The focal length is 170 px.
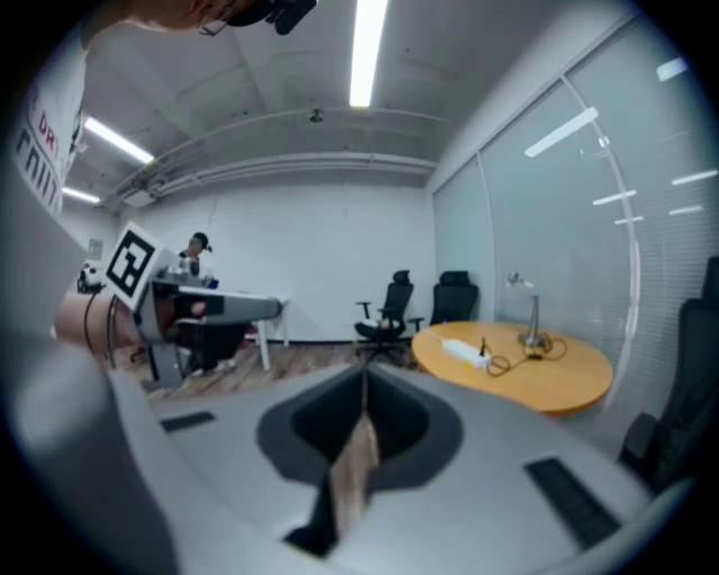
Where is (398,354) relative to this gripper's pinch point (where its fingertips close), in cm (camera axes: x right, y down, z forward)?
(47.2, 93.8, 206.1)

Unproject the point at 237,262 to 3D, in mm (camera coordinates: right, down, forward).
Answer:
(-2096, -323, 2402)

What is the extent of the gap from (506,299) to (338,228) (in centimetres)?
229.8

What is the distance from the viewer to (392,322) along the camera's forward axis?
1.84m

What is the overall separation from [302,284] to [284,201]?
1.39 metres

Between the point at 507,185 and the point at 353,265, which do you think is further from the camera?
the point at 353,265

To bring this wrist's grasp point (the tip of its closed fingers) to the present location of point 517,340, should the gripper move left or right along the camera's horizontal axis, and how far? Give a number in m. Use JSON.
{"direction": "right", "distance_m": 0.829}

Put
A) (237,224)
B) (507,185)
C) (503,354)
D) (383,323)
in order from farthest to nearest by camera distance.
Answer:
1. (237,224)
2. (383,323)
3. (507,185)
4. (503,354)

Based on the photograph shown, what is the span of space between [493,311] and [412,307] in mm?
1354

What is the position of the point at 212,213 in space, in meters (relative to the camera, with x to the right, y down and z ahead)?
(-2.757, -1.238, 2.337)

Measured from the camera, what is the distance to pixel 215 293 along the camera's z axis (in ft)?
0.43

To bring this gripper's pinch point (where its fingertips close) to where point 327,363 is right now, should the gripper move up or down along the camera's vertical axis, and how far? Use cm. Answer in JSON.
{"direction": "down", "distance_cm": 96.6}

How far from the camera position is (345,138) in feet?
7.65

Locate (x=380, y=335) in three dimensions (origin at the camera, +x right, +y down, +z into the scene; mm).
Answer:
(191, 634, 1935)

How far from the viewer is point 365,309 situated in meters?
2.30

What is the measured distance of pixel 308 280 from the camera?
250.9 centimetres

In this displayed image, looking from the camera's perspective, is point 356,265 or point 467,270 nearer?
point 467,270

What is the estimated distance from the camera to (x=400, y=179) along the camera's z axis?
8.428 ft

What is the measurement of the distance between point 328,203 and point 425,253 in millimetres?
1719

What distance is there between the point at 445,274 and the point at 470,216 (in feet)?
2.33

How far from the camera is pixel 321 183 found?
8.135 feet

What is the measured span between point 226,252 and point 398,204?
2992 millimetres

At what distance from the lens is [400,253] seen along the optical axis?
2.57 meters

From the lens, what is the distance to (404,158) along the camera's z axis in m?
2.02

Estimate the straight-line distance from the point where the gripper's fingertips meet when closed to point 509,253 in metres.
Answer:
1.61

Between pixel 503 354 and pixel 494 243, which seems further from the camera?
pixel 494 243

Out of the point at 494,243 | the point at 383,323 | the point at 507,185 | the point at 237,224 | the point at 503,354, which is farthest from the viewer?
the point at 237,224
